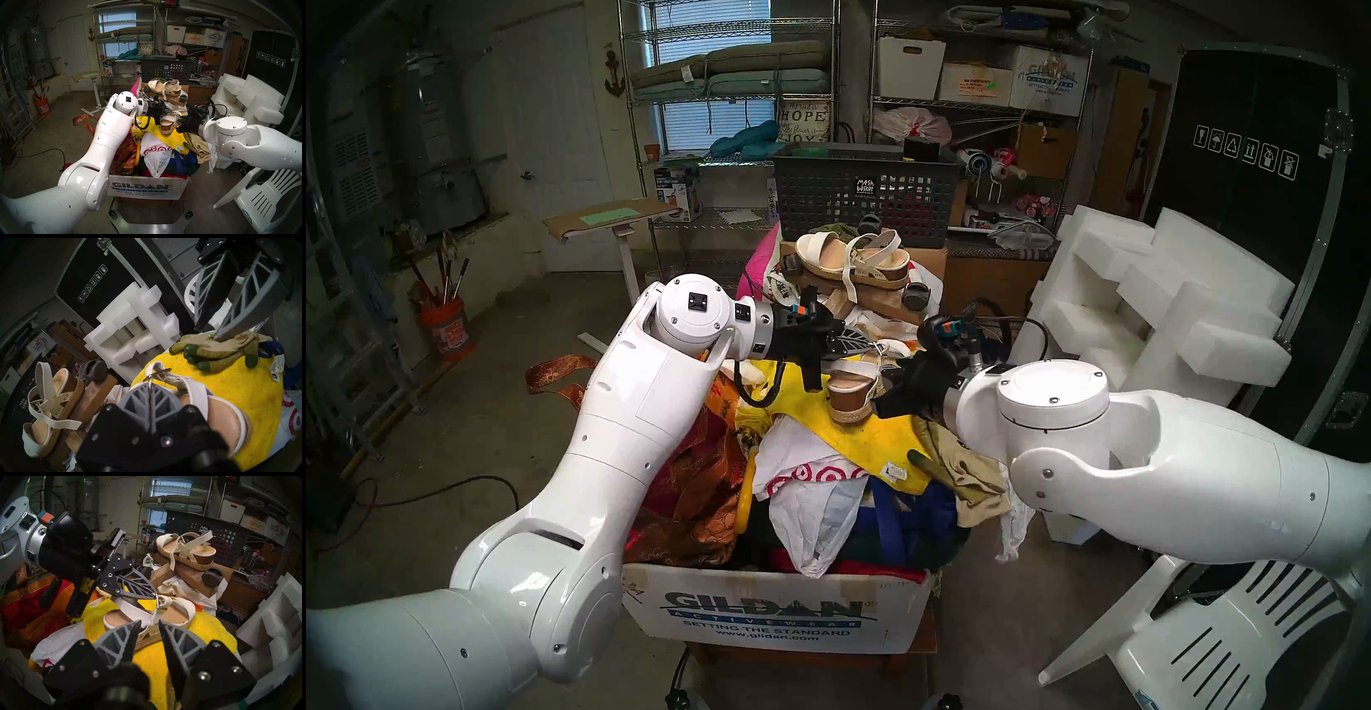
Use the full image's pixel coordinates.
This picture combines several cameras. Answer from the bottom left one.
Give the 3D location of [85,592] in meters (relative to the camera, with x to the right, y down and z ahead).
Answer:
(-0.085, 0.003, 0.145)

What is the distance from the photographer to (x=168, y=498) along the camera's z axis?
1.79 m

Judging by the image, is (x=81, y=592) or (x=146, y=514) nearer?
(x=81, y=592)

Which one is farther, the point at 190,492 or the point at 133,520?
the point at 133,520

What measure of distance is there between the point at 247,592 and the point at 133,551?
2.45m

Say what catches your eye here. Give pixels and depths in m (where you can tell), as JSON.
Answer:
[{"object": "yellow towel", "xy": [151, 659], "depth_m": 0.200}, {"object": "wooden dolly", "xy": [189, 577], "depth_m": 0.345}, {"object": "shoe", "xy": [147, 616], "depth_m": 0.169}, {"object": "metal buckle", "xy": [158, 603]}]

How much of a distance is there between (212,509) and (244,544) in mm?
1836

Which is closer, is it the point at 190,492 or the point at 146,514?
the point at 190,492

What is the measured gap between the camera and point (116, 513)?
9.077 ft

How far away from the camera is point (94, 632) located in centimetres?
21.5

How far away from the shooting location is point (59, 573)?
137mm

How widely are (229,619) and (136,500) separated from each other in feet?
9.84

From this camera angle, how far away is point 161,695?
0.537ft

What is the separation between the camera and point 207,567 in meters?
0.32

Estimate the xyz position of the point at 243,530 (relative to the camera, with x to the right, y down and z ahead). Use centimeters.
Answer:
(47.2, -29.8, 48.9)

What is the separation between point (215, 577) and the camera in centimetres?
25.8

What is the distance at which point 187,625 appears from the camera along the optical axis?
10.12 inches

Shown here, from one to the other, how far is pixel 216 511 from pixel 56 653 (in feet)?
8.38
